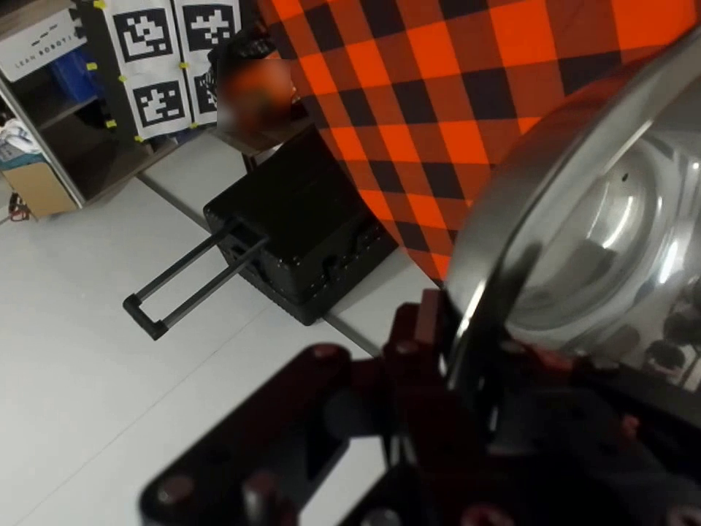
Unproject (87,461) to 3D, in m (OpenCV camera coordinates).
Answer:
(-0.695, 0.524, 1.400)

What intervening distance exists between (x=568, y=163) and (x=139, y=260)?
1.935 m

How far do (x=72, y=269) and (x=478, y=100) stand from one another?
1.814 m

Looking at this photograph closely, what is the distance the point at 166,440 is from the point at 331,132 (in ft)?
3.667

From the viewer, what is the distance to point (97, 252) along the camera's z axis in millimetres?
1926

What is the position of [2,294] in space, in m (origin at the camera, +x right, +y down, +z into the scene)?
(-1.196, 0.107, 1.817)

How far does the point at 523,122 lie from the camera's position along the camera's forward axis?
41.2 cm

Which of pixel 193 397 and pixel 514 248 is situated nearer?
pixel 514 248

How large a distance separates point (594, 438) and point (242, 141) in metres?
2.024

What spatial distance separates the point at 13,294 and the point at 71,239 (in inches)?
11.16

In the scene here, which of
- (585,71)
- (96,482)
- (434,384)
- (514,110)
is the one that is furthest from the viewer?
(96,482)

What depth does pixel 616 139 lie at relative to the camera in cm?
11.4

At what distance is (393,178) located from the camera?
0.591 meters

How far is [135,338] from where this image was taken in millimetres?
1650

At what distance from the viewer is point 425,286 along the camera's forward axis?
170.7 cm

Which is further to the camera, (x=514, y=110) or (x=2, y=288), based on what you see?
(x=2, y=288)

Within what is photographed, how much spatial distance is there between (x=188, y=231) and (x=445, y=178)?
1.601 m

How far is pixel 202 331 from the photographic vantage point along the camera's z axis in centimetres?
164.6

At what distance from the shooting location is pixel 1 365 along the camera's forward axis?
1.620 meters

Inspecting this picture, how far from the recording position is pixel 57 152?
2314 mm

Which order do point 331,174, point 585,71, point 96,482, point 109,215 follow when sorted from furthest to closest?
point 109,215 > point 331,174 > point 96,482 > point 585,71

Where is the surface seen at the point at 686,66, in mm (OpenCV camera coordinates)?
(68, -40, 111)

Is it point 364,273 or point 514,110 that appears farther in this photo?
point 364,273
